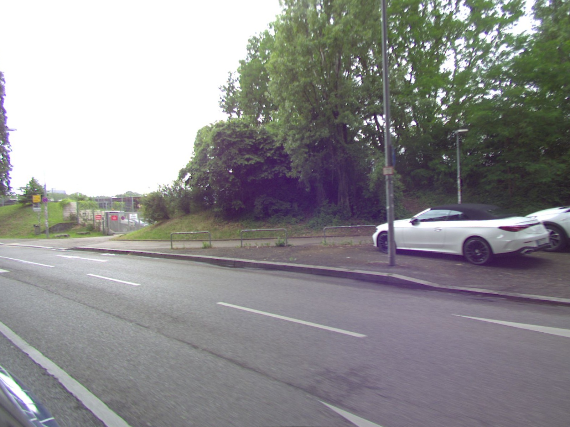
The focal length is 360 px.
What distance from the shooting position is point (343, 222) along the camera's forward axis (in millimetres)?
18227

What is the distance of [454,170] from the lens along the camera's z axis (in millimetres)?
19089

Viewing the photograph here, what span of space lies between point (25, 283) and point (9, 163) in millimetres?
37196

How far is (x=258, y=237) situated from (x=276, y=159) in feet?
13.7

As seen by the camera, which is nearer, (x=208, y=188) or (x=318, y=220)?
(x=318, y=220)

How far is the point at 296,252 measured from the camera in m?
12.6

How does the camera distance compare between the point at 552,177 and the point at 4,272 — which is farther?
the point at 552,177

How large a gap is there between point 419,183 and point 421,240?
12.4 meters

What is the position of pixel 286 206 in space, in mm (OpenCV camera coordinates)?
(80, -365, 19868)

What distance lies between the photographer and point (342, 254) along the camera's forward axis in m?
11.3

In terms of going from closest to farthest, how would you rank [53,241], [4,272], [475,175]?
1. [4,272]
2. [475,175]
3. [53,241]

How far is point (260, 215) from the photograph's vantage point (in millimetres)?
19604

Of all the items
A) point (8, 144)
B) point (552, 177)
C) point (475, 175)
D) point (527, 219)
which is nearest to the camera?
point (527, 219)

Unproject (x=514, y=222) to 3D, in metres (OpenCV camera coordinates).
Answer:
(5.27, 0.20, 7.96)

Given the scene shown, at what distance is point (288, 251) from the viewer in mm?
12929

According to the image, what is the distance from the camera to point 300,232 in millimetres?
17796

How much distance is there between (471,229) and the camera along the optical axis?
850 centimetres

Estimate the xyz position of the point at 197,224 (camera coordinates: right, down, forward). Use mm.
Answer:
(-5097, 641, 21032)

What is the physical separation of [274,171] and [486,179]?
10.5 m

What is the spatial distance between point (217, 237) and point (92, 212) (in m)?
20.3

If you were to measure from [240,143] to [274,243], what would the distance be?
7235 mm

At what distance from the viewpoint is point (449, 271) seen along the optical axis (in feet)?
26.3

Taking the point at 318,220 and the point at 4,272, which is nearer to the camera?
the point at 4,272
